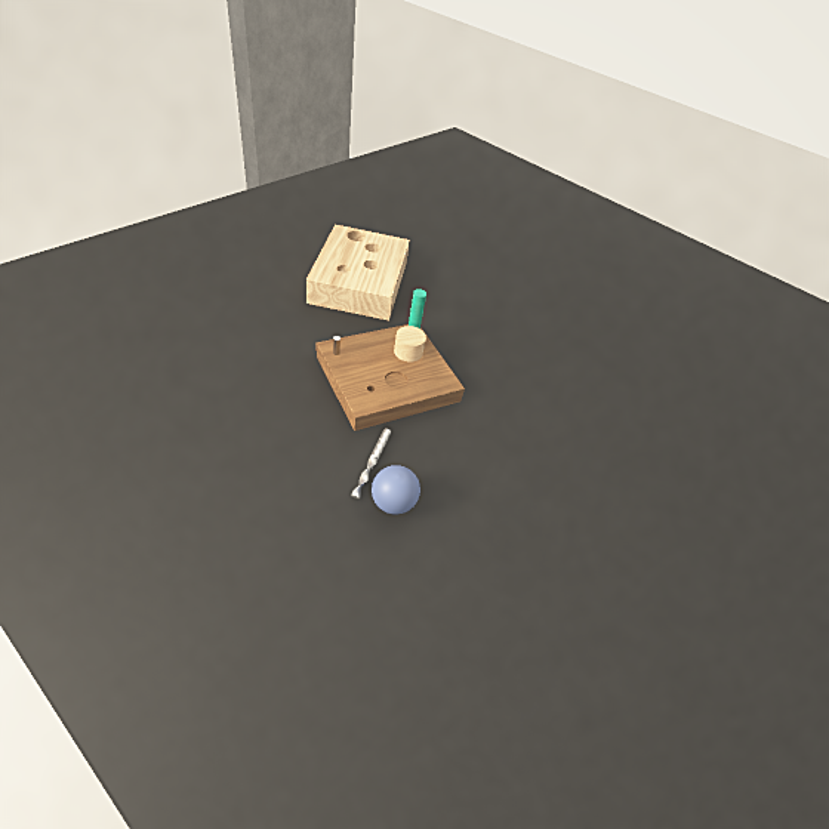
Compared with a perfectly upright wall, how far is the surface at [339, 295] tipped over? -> 1 deg
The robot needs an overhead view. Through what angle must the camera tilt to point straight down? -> 42 deg
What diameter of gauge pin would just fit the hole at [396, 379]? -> 2.3 cm
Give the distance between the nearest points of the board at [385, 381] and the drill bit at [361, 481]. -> 1.1 cm
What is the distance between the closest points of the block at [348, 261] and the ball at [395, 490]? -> 22.5 cm
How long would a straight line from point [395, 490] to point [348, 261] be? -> 32.3 cm
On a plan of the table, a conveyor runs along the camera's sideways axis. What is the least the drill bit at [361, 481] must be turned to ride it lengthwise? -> 72 deg
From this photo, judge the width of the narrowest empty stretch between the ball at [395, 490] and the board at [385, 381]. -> 6.4 cm
